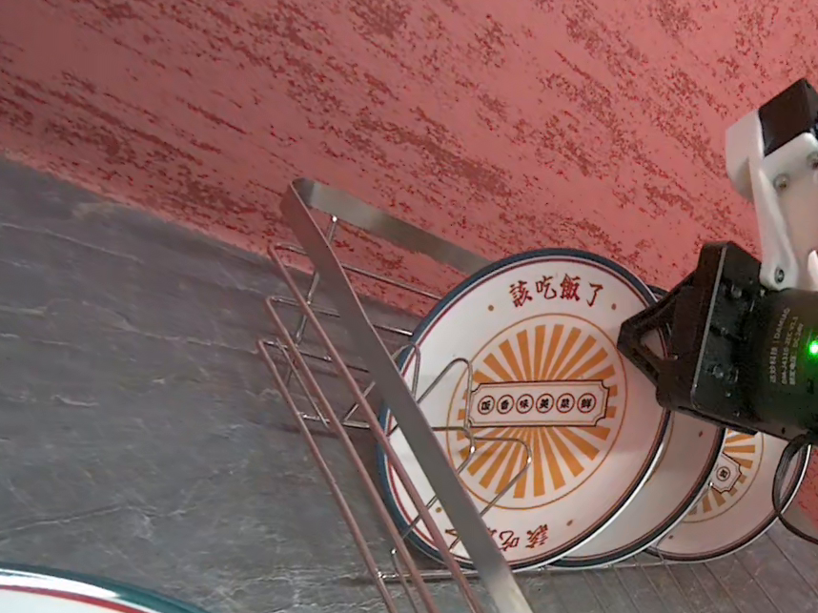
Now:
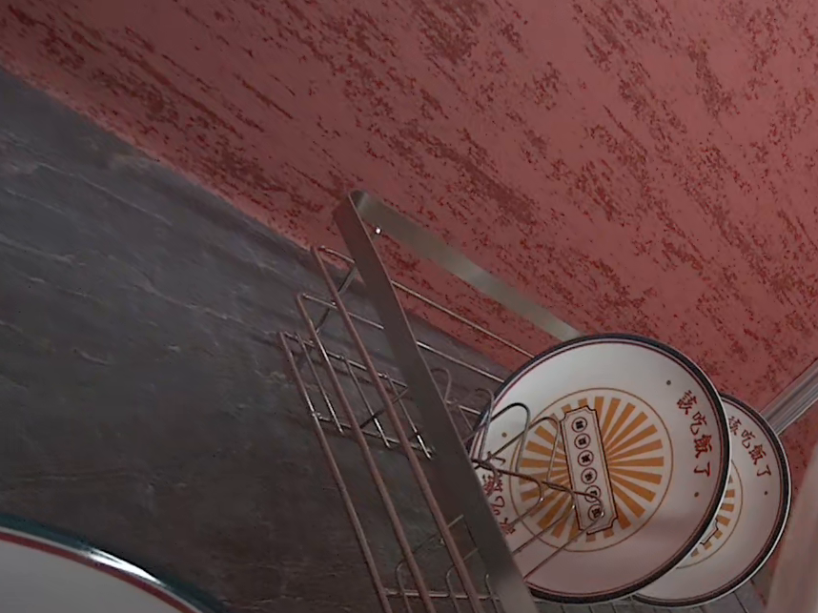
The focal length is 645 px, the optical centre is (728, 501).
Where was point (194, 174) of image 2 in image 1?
[166, 211]
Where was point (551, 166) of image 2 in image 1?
[514, 129]
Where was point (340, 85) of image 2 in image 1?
[283, 87]
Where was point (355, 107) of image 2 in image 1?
[303, 107]
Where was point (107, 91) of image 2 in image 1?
[61, 142]
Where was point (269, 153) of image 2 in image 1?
[231, 174]
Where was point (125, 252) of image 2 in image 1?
[98, 295]
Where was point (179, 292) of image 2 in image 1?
[158, 326]
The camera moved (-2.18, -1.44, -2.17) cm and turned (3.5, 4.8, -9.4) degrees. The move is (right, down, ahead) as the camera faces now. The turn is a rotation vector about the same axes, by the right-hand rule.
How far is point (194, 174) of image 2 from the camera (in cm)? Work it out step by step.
Same point in image 1: (166, 211)
Lens distortion: small, but non-square pixels can throw off triangulation
Depth by eye: about 45.8 cm
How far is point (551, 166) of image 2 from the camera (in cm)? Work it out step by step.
Same point in image 1: (514, 129)
Lens distortion: small, but non-square pixels can throw off triangulation
Depth by eye: about 56.8 cm
